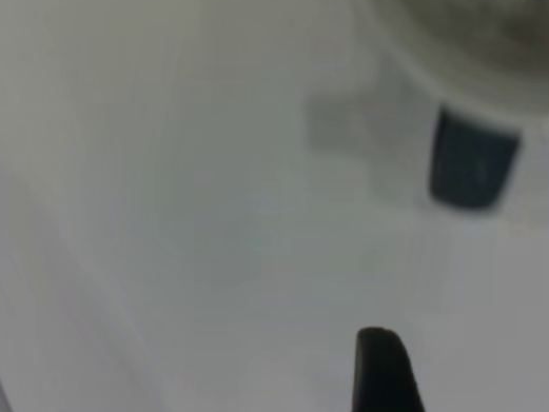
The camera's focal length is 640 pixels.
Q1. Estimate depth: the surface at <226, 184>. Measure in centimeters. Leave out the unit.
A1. 24.8

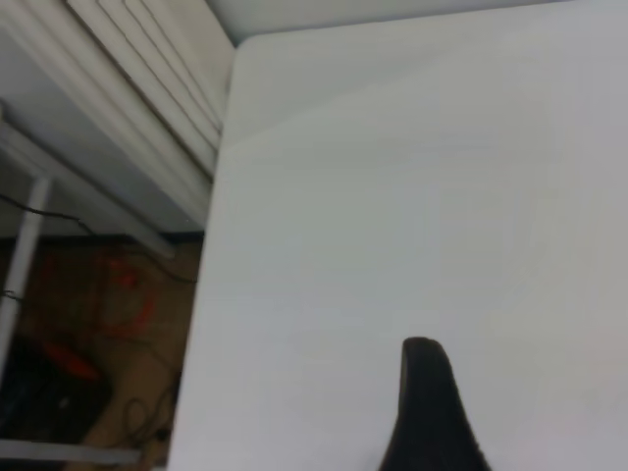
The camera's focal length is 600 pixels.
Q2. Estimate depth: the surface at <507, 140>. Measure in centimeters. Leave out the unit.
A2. 67.0

